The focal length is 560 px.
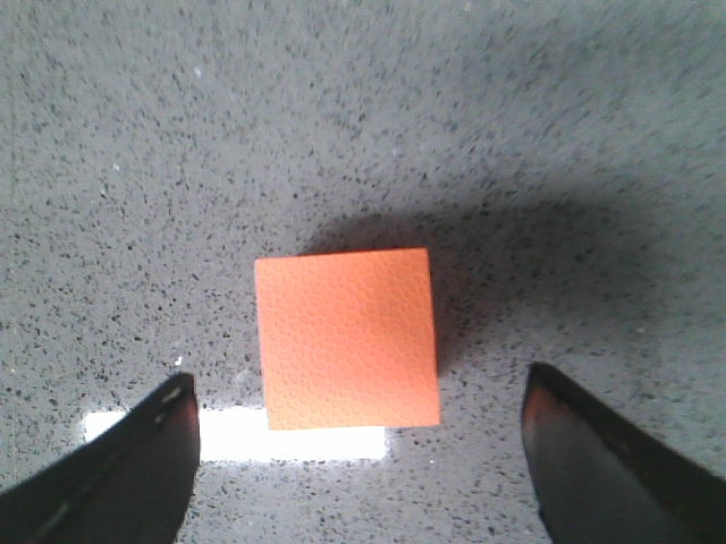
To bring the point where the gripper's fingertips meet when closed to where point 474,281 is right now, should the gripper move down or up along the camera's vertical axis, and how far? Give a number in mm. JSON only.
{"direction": "up", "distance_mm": 22}

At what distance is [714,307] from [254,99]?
0.730 ft

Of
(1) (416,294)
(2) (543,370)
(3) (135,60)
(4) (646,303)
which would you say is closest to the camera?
(2) (543,370)

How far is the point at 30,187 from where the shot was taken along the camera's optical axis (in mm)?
265

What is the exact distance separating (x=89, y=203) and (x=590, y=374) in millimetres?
240

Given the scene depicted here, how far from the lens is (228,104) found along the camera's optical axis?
0.260 metres

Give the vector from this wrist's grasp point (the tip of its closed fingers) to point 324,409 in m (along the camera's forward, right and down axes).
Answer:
(0.074, -0.015, 0.019)

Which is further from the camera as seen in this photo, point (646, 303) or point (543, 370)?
point (646, 303)

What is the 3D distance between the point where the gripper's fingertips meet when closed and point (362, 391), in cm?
7.5

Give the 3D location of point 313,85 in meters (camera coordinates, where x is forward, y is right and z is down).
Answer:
(0.258, -0.021, -0.080)

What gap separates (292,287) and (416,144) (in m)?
0.099

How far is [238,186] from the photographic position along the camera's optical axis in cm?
25.8

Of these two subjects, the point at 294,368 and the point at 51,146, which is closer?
the point at 294,368

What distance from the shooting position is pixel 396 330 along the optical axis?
19.0 cm

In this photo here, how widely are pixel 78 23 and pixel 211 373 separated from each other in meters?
0.177

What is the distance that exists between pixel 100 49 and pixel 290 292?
0.165 meters

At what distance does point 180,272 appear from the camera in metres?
0.258

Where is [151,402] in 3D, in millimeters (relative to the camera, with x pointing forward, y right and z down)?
(98, -36, 25)

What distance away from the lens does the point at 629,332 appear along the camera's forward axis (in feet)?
0.800

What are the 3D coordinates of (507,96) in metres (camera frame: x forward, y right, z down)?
(0.252, 0.066, -0.073)

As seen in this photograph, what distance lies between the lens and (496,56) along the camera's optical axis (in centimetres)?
25.3

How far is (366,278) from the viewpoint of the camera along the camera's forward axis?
19.2 centimetres

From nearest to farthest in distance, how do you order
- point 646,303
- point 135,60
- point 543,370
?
point 543,370 < point 646,303 < point 135,60

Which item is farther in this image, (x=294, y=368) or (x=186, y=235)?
(x=186, y=235)

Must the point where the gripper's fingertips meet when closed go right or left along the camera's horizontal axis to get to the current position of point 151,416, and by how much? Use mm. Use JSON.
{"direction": "left", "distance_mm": 37}

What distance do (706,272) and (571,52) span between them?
11.2 centimetres

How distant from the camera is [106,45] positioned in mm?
266
